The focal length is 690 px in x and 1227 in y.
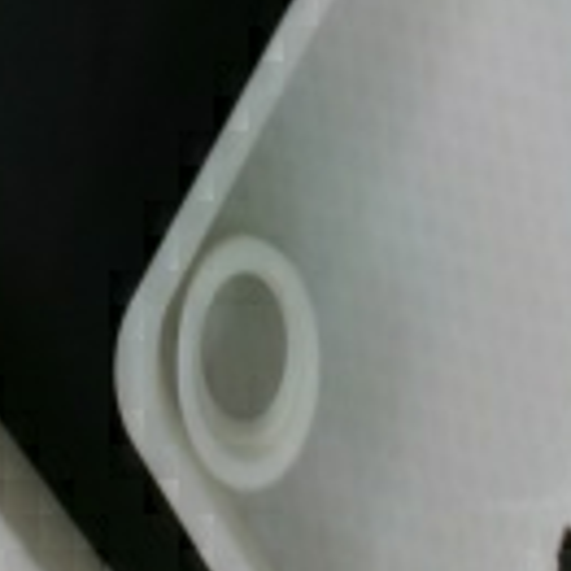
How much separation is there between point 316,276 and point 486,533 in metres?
0.061

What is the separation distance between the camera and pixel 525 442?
19.7cm

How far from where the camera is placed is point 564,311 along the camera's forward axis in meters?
0.198

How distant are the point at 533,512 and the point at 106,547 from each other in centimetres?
11.7

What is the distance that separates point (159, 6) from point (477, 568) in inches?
4.81

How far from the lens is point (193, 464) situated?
0.163 metres

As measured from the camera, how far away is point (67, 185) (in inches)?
7.09

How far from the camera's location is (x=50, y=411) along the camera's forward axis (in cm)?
18.1

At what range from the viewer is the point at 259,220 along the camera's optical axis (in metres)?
0.185

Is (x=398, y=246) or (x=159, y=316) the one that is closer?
(x=159, y=316)

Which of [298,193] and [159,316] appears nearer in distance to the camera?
[159,316]

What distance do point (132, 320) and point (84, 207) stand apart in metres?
0.035

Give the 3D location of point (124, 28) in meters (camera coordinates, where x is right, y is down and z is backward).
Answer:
(-0.043, -0.039, -0.181)

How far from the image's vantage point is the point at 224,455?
0.537ft

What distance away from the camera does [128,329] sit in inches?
6.17

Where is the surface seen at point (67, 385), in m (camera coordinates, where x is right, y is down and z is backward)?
(-0.059, 0.015, -0.182)

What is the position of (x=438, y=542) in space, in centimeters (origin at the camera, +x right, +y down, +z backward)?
(4.1, 3.9, -19.5)

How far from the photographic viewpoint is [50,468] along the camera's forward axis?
182mm

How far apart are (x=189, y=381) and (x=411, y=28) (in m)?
0.082

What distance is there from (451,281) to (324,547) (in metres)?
0.053

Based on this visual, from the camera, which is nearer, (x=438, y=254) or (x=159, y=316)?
(x=159, y=316)
